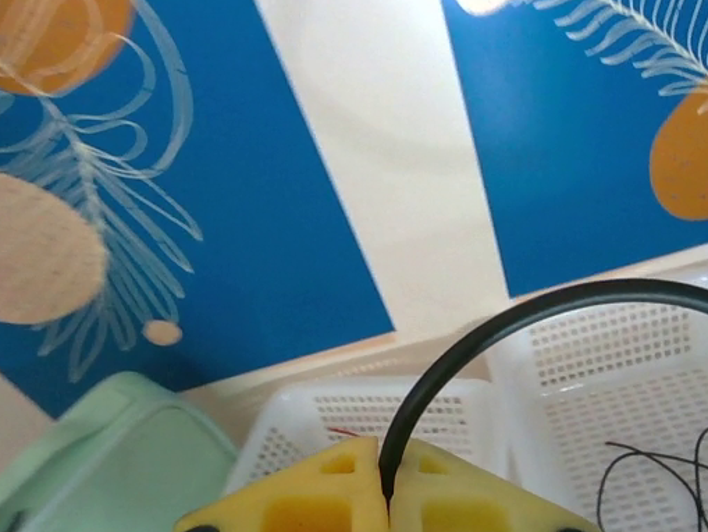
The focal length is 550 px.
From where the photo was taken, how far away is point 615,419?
54.6 cm

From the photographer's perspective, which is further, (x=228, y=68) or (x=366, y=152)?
(x=366, y=152)

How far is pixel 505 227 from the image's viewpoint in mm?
508

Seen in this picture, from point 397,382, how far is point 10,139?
15.75 inches

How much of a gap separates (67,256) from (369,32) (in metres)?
0.34

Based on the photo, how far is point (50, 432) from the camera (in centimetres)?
47.6

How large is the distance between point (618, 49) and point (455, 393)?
1.093 ft

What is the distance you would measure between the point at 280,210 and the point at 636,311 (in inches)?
14.72

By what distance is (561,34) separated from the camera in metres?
0.40

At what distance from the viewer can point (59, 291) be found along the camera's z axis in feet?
1.75

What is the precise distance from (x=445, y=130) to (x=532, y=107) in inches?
2.82

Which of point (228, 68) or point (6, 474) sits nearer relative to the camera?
point (228, 68)

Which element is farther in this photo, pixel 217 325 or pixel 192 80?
pixel 217 325

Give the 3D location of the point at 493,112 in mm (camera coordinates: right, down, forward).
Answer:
(113, -125, 439)

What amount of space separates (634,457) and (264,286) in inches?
15.58

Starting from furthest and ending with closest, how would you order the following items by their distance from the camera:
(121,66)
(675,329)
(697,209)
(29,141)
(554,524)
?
1. (675,329)
2. (697,209)
3. (29,141)
4. (121,66)
5. (554,524)

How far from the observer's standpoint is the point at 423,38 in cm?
40.3

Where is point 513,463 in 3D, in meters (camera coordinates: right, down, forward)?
(0.135, 0.165, 0.450)

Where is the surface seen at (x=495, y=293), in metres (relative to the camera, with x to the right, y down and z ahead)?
(0.147, 0.028, 0.558)

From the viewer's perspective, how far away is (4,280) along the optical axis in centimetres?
52.3

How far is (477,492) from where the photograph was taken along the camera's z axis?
0.233 ft

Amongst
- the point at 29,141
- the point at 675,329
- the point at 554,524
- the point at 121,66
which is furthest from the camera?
the point at 675,329

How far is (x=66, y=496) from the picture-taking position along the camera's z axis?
0.43 metres
